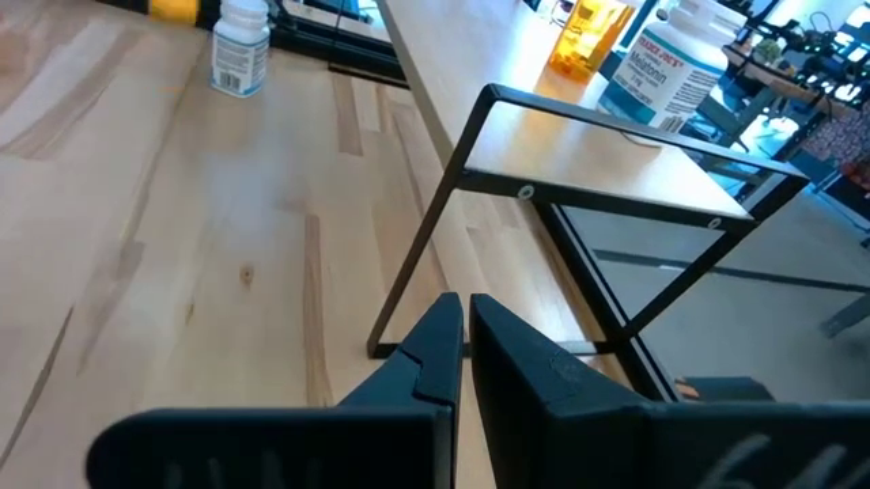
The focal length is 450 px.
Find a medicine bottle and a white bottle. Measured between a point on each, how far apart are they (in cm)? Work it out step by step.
Medicine bottle: pixel (596, 21), depth ≈ 31.9 cm
White bottle: pixel (239, 40), depth ≈ 39.0 cm
Difference across the image ≈ 28.9 cm
Depth difference = 39.0 − 31.9 = 7.1 cm
Straight-line distance = √(difference across the image² + depth difference²) = √(28.9² + 7.1²) = 29.8 cm
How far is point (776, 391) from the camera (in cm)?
178.0
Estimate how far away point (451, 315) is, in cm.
9.0
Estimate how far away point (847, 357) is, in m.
2.162
